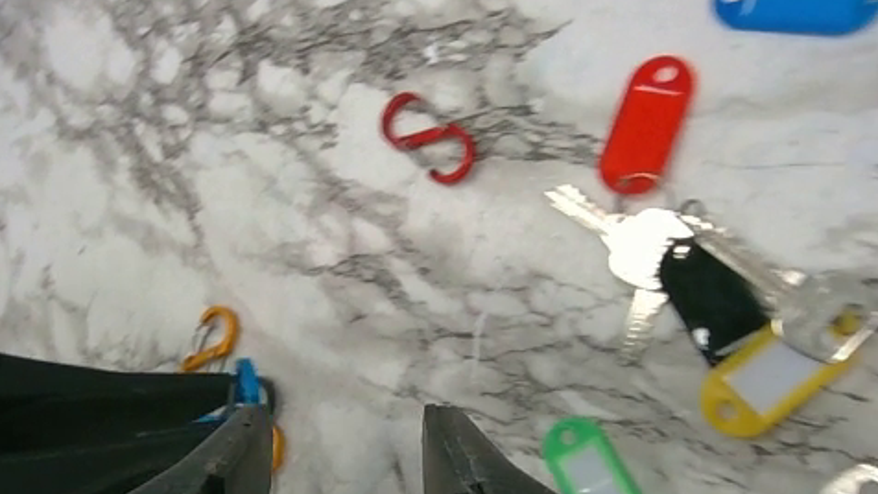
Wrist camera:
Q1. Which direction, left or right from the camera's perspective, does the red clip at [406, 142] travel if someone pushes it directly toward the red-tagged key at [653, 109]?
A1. right

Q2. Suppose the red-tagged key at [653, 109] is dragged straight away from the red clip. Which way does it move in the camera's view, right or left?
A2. right

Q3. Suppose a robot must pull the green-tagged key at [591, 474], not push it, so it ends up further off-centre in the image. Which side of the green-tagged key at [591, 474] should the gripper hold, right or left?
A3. right

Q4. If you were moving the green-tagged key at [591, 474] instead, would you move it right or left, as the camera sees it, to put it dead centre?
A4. left

